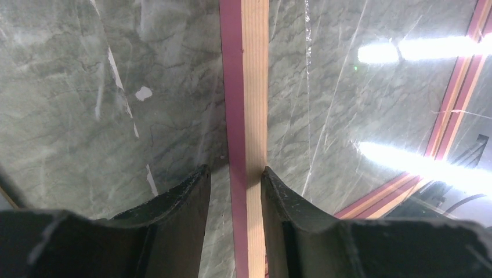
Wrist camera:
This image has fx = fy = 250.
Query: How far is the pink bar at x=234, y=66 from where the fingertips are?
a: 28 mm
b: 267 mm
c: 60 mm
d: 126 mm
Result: c
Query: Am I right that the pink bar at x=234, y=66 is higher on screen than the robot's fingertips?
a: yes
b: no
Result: a
